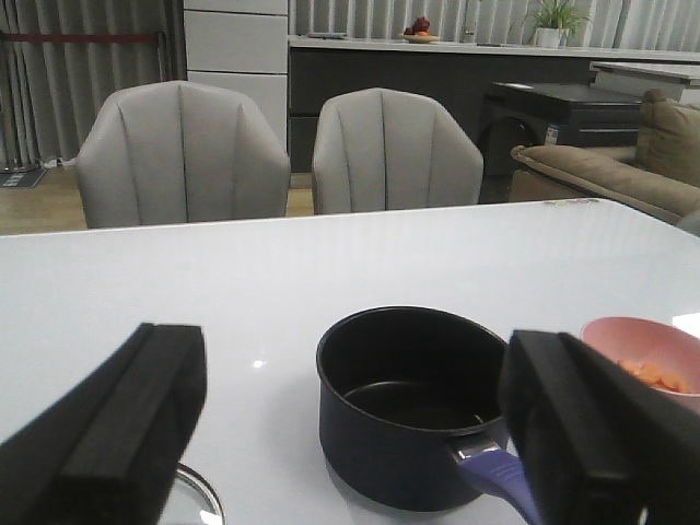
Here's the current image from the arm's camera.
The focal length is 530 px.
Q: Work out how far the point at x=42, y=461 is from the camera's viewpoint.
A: I'd say 2.6 inches.
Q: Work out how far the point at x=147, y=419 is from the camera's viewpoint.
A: I'd say 3.0 inches.
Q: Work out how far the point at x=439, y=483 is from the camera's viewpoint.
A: I'd say 15.2 inches.
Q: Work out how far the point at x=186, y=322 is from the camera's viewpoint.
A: I'd say 24.9 inches.
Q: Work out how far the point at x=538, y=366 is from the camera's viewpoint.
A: I'd say 3.6 inches.
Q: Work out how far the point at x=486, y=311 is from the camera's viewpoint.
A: I'd say 27.4 inches.
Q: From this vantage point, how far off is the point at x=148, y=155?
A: It's roughly 50.7 inches from the lens.
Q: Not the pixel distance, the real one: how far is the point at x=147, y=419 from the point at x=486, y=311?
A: Looks like 25.9 inches.
